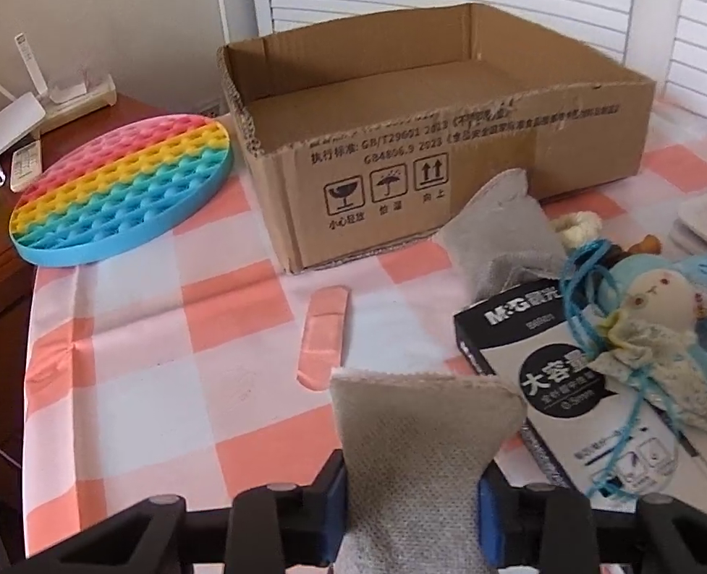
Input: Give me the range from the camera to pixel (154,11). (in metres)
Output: ~0.852 metres.
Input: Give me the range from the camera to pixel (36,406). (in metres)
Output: ~0.253 metres.
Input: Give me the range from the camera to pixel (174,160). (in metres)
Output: ~0.400 metres.
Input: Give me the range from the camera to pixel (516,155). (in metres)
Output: ~0.294 metres.
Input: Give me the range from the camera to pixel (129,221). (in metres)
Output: ~0.345 metres.
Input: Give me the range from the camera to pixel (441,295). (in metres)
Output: ~0.280 metres.
